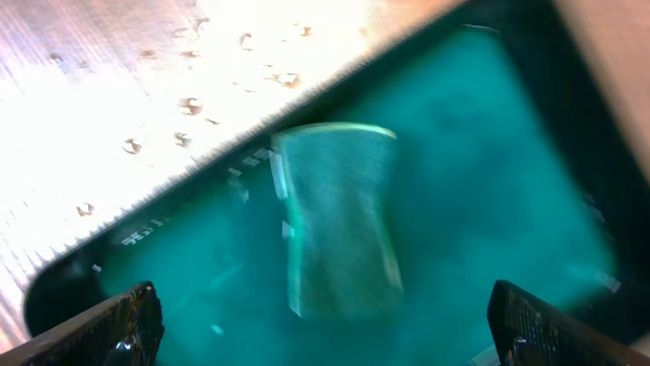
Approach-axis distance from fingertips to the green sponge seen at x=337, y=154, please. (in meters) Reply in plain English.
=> The along-axis distance from the fingertips to the green sponge seen at x=337, y=154 works out to 0.077 m.
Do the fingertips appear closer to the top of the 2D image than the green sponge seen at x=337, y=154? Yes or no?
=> No.
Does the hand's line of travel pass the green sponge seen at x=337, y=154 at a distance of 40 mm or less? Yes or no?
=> Yes.
